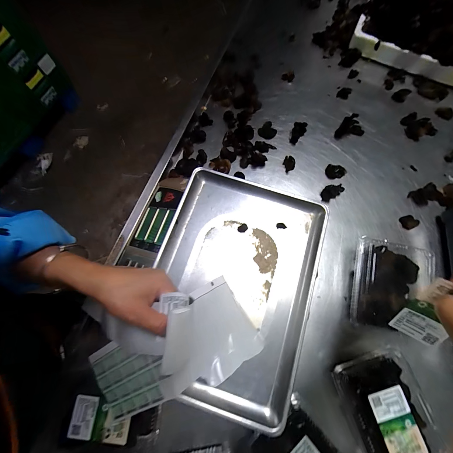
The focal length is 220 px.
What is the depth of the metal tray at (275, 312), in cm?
34.8
